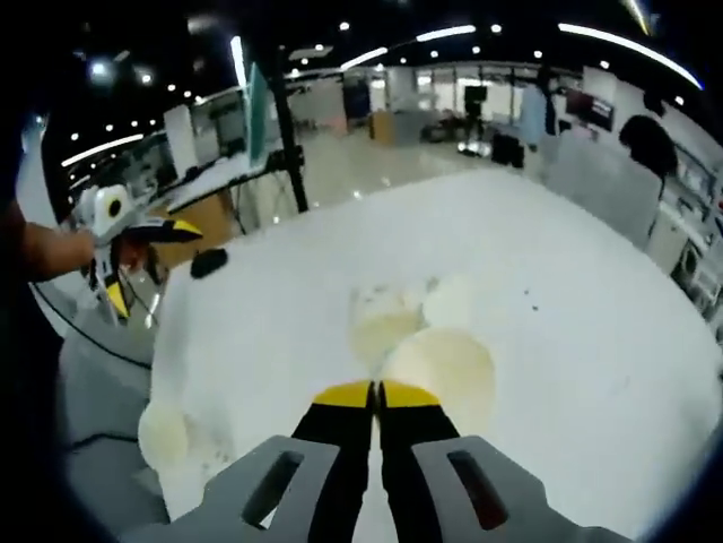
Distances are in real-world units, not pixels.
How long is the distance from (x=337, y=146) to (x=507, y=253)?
549.7 centimetres

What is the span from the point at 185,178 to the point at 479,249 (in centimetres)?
214.1

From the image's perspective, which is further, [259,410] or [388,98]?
[388,98]

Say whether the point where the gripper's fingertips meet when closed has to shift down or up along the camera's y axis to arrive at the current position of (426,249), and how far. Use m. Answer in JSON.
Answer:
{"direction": "up", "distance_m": 0.102}

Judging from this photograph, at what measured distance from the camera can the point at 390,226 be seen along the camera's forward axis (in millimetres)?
495

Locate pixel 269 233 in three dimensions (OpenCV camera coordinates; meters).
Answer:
(-0.243, -0.097, 0.517)

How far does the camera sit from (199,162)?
4302mm

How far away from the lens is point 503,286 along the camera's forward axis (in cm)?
34.4

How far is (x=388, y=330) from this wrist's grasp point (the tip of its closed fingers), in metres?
0.11

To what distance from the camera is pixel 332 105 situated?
4485mm

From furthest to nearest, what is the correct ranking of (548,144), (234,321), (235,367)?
(548,144) > (234,321) > (235,367)

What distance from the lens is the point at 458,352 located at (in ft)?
0.38

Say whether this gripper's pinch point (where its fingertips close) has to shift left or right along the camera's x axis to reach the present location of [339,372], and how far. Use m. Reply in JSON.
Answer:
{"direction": "left", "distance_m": 0.051}

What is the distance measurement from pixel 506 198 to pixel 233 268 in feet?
2.40

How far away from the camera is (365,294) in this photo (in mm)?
273

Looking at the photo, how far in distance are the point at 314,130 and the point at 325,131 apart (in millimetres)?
274

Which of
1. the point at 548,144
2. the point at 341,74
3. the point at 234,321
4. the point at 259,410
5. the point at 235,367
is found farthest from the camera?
the point at 341,74

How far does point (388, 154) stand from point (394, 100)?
5.253ft

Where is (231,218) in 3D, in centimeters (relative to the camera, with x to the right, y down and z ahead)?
(-118.0, -46.5, 169.6)

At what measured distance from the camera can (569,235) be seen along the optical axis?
0.45m

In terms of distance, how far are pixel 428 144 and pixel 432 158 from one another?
1.39 metres

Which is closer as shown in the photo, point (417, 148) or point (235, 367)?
point (235, 367)

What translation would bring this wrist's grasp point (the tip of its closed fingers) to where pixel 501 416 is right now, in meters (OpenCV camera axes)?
(0.126, 0.097, 0.071)

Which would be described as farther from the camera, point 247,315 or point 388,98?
point 388,98

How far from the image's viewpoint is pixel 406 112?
4.29m

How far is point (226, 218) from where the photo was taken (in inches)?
63.88

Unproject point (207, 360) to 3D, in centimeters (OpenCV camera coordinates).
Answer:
(-23.9, 12.2, 26.8)
